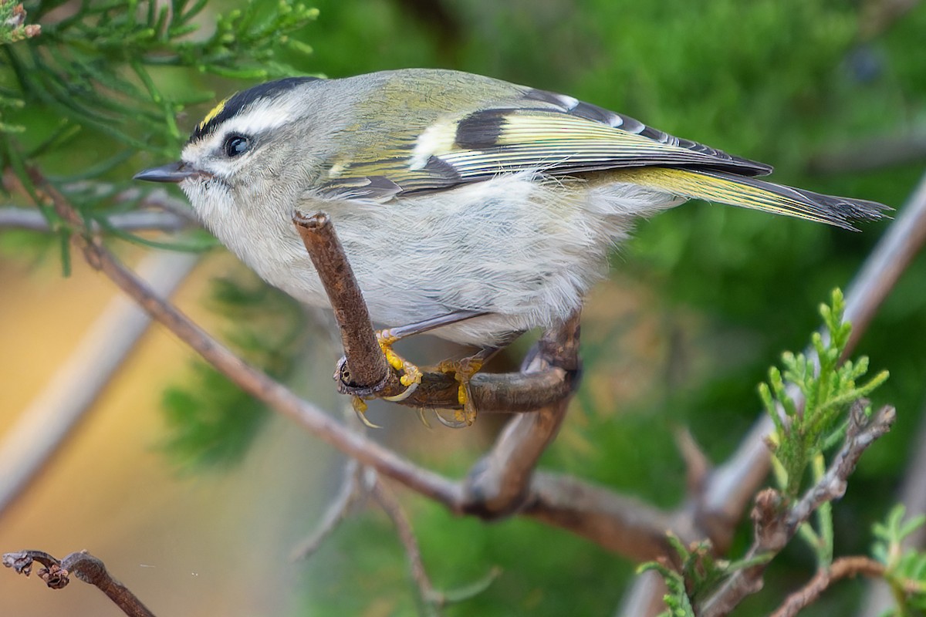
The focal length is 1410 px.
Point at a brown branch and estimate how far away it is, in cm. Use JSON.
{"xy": [388, 458], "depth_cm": 19.0}
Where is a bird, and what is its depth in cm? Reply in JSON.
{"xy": [457, 196], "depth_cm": 16.7}
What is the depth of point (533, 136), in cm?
17.3
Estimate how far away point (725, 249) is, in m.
0.21
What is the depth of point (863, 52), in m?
0.25
